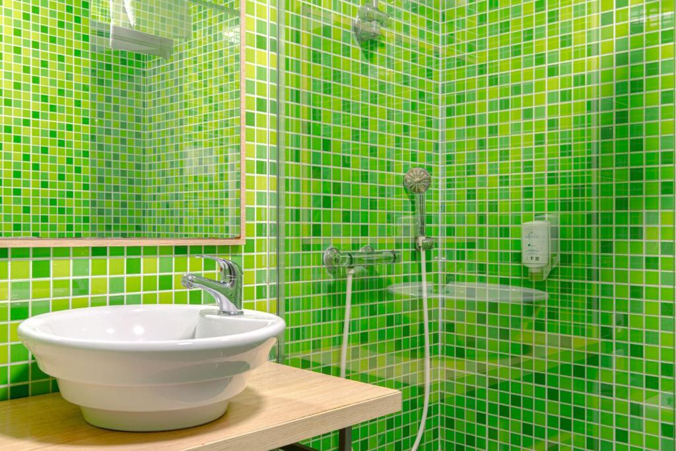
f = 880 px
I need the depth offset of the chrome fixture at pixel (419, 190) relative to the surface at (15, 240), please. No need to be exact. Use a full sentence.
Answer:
The chrome fixture at pixel (419, 190) is farther from the camera than the surface at (15, 240) by 0.4 m.
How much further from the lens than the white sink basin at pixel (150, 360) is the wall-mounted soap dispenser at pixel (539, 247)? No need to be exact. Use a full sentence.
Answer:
Depth-wise, the wall-mounted soap dispenser at pixel (539, 247) exceeds the white sink basin at pixel (150, 360) by 0.5 m.
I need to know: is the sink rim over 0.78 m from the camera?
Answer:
yes
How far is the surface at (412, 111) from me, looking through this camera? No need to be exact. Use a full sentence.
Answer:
Seen from the camera, the surface at (412, 111) lies at a depth of 2.3 m.
